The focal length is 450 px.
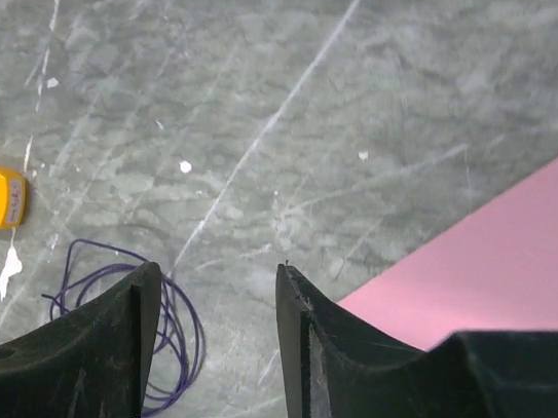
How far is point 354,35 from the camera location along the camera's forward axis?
0.228 metres

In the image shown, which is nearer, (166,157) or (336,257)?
(336,257)

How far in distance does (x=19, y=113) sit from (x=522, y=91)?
0.292 m

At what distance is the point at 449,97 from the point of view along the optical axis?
217 millimetres

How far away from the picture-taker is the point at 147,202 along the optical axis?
0.258 meters

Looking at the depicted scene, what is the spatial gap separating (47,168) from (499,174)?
259 millimetres

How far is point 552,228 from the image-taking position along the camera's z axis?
0.671 feet

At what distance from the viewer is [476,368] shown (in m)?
0.034

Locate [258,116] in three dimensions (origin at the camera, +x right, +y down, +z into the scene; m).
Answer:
(-0.012, -0.050, 0.241)

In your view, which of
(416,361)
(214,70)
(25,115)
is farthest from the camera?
(25,115)

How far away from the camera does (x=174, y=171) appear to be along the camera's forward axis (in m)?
0.254

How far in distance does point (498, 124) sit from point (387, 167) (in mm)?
51

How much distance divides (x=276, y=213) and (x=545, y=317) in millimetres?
130

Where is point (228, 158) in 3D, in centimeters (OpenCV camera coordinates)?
(-2.8, -2.8, 24.5)

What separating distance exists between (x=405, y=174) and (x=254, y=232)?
8.2cm

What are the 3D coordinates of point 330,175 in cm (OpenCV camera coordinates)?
(2.5, -1.7, 23.1)

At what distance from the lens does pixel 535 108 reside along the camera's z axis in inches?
8.18

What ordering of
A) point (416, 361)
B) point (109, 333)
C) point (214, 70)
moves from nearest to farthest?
point (416, 361), point (109, 333), point (214, 70)

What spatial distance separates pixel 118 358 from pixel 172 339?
17.1 cm

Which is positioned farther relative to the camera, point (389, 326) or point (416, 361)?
point (389, 326)

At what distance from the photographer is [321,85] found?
0.762 feet

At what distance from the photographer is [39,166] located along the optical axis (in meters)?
0.279

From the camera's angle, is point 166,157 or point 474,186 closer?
point 474,186
